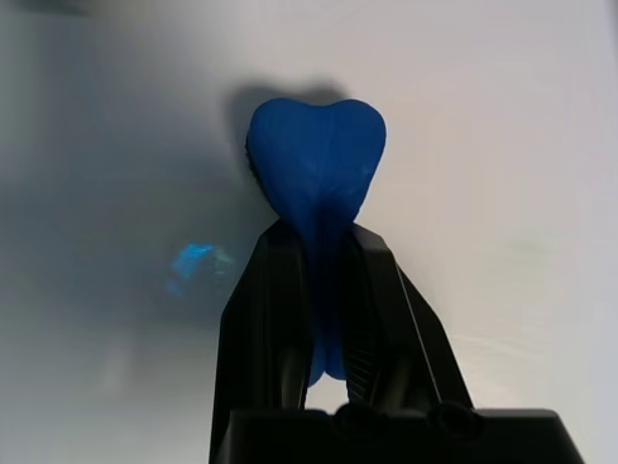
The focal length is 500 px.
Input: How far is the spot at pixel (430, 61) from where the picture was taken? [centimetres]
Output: Its depth is about 16.8 cm.
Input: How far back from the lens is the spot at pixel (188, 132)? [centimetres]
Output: 15.3 cm, roughly.
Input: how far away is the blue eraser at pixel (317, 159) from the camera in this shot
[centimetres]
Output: 13.1 cm or so.
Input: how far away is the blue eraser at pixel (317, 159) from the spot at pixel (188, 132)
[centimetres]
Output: I'd say 4.7 cm.
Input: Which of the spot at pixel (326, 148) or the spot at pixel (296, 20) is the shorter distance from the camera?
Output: Pretty sure it's the spot at pixel (326, 148).
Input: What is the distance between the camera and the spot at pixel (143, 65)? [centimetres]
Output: Its depth is about 14.9 cm.
